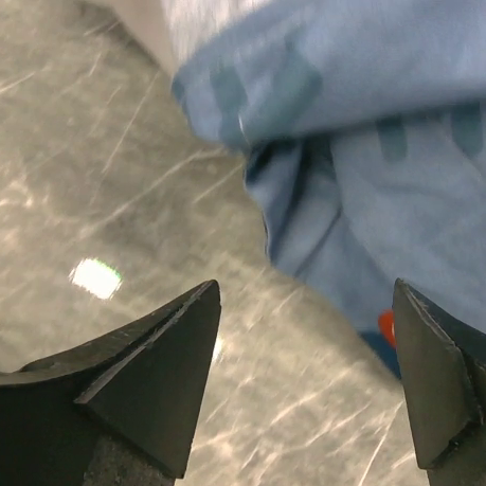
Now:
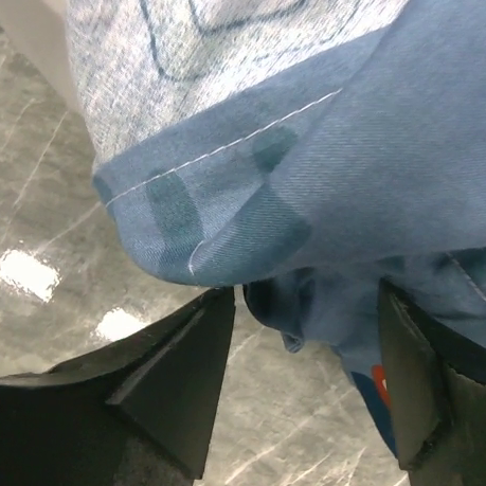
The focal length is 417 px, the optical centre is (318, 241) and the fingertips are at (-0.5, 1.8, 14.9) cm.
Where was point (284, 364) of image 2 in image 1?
[326, 318]
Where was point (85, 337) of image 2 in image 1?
[154, 284]
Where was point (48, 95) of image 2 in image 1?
[131, 84]
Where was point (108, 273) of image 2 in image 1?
[174, 231]
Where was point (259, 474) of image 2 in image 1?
[301, 419]
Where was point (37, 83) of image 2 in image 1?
[123, 74]
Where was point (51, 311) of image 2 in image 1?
[127, 262]
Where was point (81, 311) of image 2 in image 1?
[151, 262]
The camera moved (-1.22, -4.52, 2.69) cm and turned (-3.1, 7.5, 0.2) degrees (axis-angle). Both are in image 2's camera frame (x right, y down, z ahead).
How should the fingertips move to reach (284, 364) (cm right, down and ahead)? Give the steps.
In image 1: (326, 318)
Lens distortion: small
Corrected for the turn = (326, 318) rotated by (3.1, -7.5, -0.2) degrees = (272, 295)
Disparity in y = 295 - 364 = -69 px
Pixels from centre = 295 - 241 = 54 px
Depth = (focal length × move down - pixels from centre × move ahead) / disparity = (417 × (-4.52) - 54 × 2.69) / (-69) = (-1884.84 - 145.26) / (-69) = -2030.1 / (-69) = 29.4 cm
Right of the camera = (x - centre x) × depth / focal length = (284 - 318) × 29.4 / 417 = -2.4 cm
Down from the camera = (y - centre y) × depth / focal length = (364 - 241) × 29.4 / 417 = 8.7 cm
From the fingertips = (right, down, depth) - fingertips = (-2.4, 8.7, 29.4) - (-0.5, 1.8, 14.9) = (-1.9, 6.9, 14.5) cm
Would closing now pinch that exact spot? no
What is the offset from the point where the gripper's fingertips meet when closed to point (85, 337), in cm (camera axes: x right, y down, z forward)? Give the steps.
In image 1: (154, 284)
Lens distortion: small
Corrected for the turn = (154, 284) rotated by (3.1, -7.5, -0.2) degrees = (88, 264)
Disparity in y = 264 - 337 = -73 px
Pixels from centre = 264 - 241 = 23 px
Depth = (focal length × move down - pixels from centre × move ahead) / disparity = (417 × (-4.52) - 23 × 2.69) / (-73) = (-1884.84 - 61.87) / (-73) = -1946.71 / (-73) = 26.7 cm
Right of the camera ≈ -15.2 cm
Down from the camera ≈ 6.2 cm
From the fingertips = (right, down, depth) - fingertips = (-15.2, 6.2, 26.7) - (-0.5, 1.8, 14.9) = (-14.7, 4.4, 11.8) cm
Would closing now pinch that exact spot? no
